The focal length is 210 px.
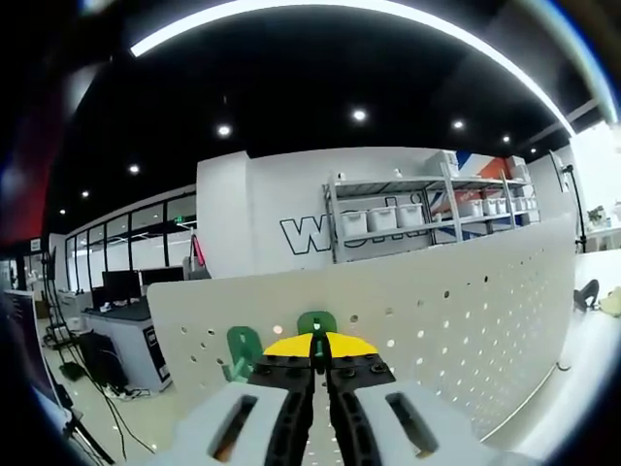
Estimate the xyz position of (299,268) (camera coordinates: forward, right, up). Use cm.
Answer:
(253.8, -20.6, -38.5)

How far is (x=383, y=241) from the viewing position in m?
2.619

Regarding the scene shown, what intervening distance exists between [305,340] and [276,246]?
2503mm

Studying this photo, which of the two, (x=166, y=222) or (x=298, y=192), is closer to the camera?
(x=298, y=192)

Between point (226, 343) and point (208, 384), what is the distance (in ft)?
0.173

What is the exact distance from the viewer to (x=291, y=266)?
2.536 meters

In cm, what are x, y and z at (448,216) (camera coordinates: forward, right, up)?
(246.8, 189.0, 29.2)

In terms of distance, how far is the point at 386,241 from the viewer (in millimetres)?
2620

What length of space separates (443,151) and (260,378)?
3036mm

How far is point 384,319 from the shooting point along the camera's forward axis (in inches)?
5.10

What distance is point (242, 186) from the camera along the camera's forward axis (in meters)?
2.325

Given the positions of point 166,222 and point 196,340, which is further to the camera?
point 166,222

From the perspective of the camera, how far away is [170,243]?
9.563ft

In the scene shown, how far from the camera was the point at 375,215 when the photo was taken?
204.9 cm

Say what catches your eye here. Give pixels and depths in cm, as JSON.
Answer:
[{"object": "green hook", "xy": [316, 324], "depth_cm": 11.7}, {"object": "ceiling", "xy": [320, 68], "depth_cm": 171.7}, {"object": "white pegboard", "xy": [466, 311], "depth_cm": 13.2}]

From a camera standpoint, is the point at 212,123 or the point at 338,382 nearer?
the point at 338,382

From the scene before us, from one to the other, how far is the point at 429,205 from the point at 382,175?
2.703 ft

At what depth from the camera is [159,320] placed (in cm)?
12.3
